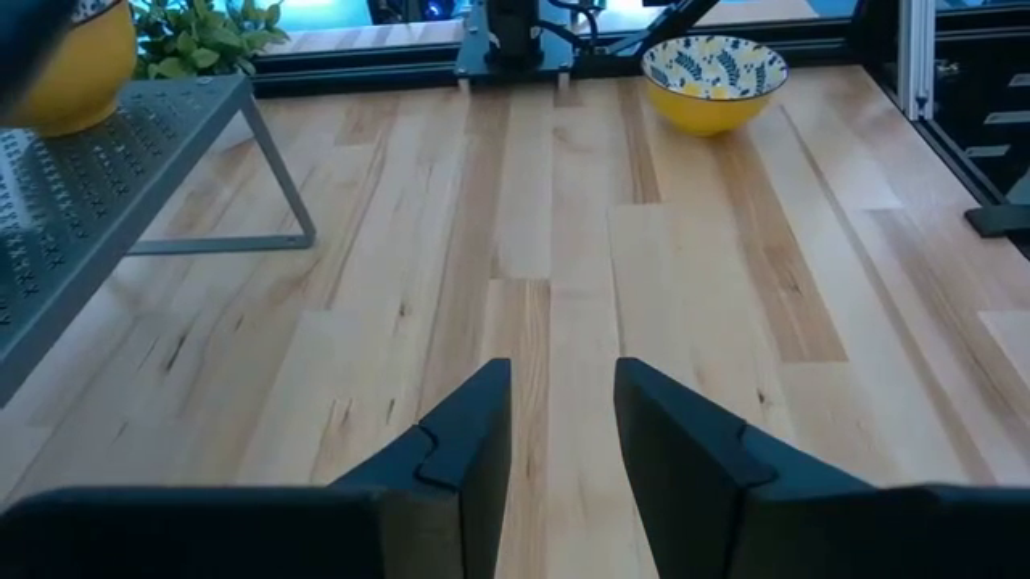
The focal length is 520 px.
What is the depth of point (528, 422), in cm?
29.7
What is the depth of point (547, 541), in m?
0.25
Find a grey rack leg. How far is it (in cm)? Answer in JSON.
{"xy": [263, 242], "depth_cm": 42.1}
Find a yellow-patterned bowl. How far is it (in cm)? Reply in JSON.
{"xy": [713, 74], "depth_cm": 49.0}
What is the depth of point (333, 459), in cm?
29.2
